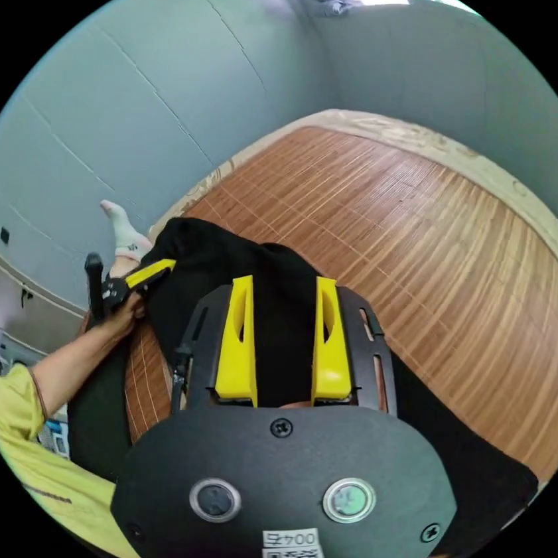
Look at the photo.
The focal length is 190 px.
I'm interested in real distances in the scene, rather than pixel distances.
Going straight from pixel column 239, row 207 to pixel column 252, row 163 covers 19.3cm.
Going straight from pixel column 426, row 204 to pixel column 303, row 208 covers 20.4cm.
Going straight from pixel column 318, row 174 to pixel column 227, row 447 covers 40.2cm.
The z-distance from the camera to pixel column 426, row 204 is 21.9cm.
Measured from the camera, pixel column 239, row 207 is 37.6cm away.
